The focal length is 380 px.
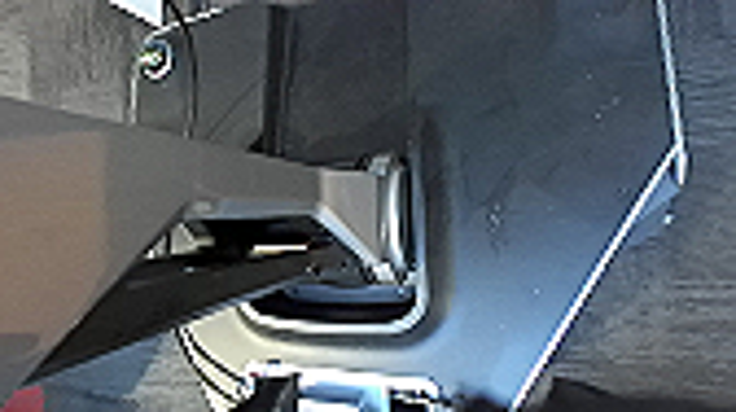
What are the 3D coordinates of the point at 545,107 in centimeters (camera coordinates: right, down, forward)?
(18.1, -9.8, 36.7)

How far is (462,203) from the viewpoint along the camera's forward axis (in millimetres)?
382

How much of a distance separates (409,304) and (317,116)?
0.257 meters

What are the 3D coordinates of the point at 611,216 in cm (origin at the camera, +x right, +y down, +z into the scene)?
(22.5, 0.7, 33.8)

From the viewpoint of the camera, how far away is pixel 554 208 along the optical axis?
1.161 feet

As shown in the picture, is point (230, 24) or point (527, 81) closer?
point (527, 81)

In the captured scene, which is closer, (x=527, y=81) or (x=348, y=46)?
(x=527, y=81)

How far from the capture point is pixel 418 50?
1.376 feet

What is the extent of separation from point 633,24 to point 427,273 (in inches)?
11.83

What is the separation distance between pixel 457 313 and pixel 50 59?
1.216 m

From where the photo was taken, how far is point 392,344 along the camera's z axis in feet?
1.271

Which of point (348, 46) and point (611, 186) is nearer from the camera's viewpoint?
point (611, 186)

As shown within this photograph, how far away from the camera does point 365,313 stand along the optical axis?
394 millimetres

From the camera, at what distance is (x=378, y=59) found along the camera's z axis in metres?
0.471

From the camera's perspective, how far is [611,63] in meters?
0.352

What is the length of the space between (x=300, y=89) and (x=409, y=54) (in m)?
0.155

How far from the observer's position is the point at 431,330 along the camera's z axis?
1.237ft

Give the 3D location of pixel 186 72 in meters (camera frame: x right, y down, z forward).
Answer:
(-0.237, -0.190, 0.528)

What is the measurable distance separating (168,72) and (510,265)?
1.672 ft

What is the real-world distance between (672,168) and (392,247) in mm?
254

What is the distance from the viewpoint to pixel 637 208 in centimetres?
33.2
